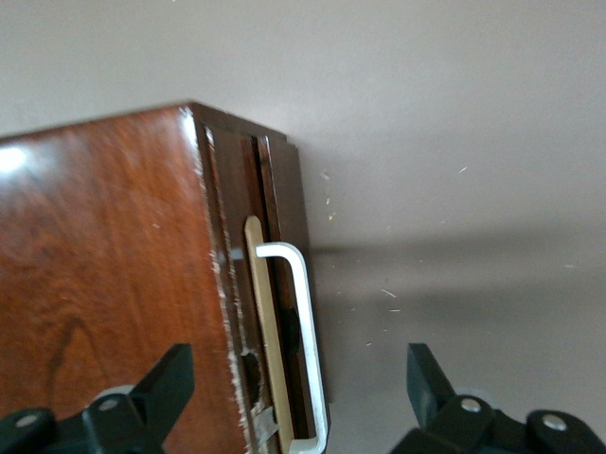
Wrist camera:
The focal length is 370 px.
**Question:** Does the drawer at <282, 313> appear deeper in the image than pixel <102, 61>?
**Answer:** no

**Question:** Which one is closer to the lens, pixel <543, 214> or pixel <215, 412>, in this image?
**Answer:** pixel <215, 412>

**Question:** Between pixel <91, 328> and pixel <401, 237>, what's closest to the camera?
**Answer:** pixel <91, 328>

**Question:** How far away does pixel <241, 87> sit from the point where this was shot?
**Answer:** 39.1 cm

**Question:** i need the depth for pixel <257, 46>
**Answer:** 38.1 cm

